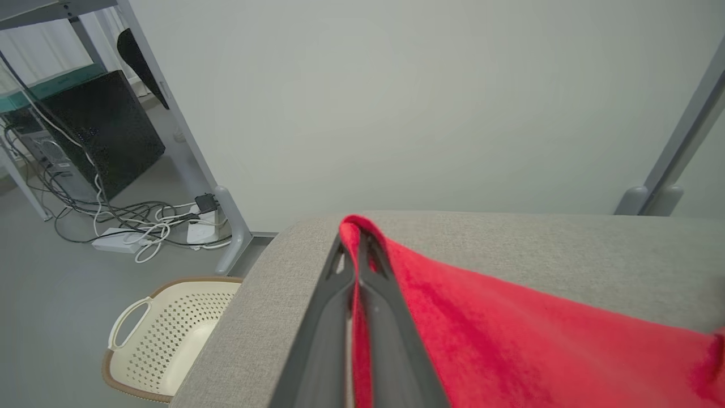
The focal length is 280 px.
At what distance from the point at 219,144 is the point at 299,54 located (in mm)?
317

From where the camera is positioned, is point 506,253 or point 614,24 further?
point 614,24

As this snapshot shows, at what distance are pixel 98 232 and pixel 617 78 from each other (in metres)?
1.56

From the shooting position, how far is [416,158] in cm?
59.6

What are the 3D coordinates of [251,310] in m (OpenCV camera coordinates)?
(-0.116, 0.101, 0.290)

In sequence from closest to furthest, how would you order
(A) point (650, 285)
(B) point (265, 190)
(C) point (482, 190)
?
(A) point (650, 285)
(C) point (482, 190)
(B) point (265, 190)

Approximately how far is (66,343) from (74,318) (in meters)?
0.09

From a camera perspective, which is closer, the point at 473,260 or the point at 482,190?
the point at 473,260

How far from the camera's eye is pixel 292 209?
2.529ft

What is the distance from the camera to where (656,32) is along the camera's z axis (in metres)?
0.38

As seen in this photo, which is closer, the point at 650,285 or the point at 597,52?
the point at 650,285

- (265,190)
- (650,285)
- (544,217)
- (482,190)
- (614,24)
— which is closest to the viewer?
(650,285)

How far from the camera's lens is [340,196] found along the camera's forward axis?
70.4 centimetres

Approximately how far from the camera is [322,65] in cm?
50.9

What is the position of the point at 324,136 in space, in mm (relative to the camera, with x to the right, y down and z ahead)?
(-81, -173, 605)

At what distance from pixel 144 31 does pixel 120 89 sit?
1018 millimetres

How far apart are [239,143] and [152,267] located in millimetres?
521

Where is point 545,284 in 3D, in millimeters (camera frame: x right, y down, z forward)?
(168, 63, 249)

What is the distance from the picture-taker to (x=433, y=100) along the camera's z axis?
20.21 inches

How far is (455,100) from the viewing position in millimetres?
506

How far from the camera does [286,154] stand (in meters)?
0.66

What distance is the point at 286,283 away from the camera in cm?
30.6

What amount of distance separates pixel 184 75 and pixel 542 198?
32.01 inches
